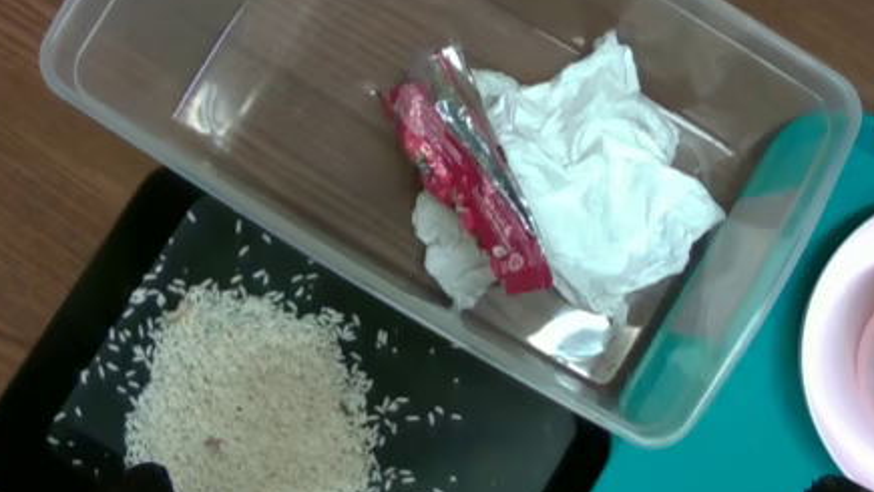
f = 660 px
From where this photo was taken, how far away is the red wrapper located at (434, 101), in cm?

approx. 32.3 centimetres

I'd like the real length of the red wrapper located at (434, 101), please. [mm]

approx. 123 millimetres

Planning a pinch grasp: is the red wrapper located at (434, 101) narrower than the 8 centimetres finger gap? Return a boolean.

true

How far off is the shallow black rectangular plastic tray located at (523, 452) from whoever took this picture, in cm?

approx. 36.2 centimetres

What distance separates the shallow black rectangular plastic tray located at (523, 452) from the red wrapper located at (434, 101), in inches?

approx. 7.7 inches

